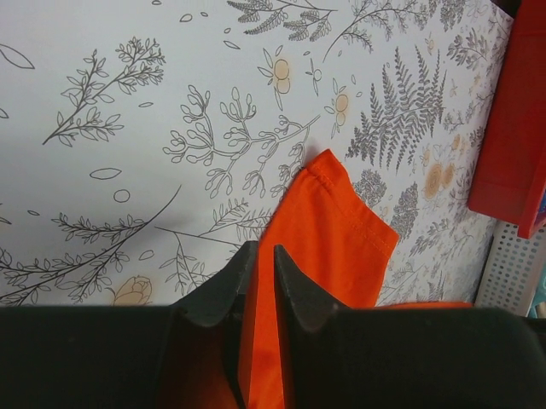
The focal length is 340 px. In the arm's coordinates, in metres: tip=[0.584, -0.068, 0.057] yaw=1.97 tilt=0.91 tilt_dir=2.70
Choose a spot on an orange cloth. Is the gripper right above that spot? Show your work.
Orange cloth: at (334, 238)
Spot straight below the gripper: (217, 227)
Error right in the picture ≈ 0.091 m
Error up in the picture ≈ -0.030 m
Picture right, in the arm's axes = (cos(yaw), sin(yaw)) = (cos(1.97), sin(1.97)) = (-0.389, 0.921)
Picture up, in the arm's axes = (-sin(yaw), cos(yaw)) = (-0.921, -0.389)
Move = error right * picture right + error up * picture up = 0.091 * (-0.389, 0.921) + (-0.030) * (-0.921, -0.389) = (-0.008, 0.095) m
Goal = tip + move = (0.584, -0.068) + (-0.008, 0.095) = (0.576, 0.027) m
Length of the move = sqrt((-0.008)^2 + 0.095^2) = 0.095 m
Lined up (within 0.02 m)? 0.095 >= 0.02, so no
